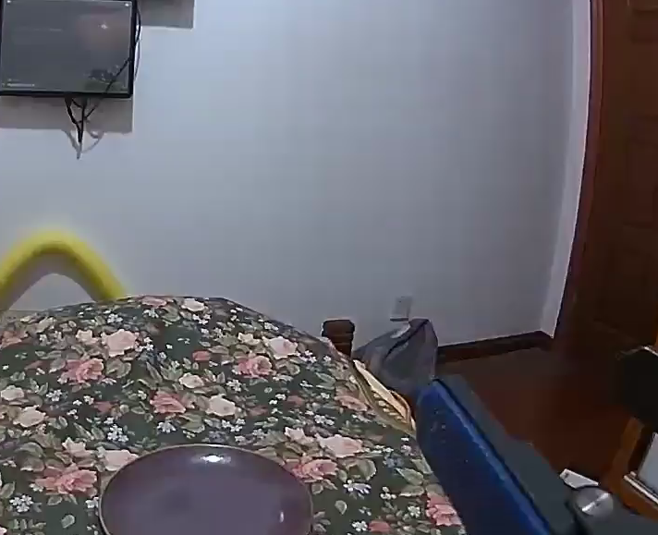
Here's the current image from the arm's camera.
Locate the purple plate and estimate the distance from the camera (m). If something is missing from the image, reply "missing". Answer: (205, 509), 0.5 metres
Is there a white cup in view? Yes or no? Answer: no
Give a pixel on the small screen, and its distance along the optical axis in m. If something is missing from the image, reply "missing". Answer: (67, 44), 1.3 metres
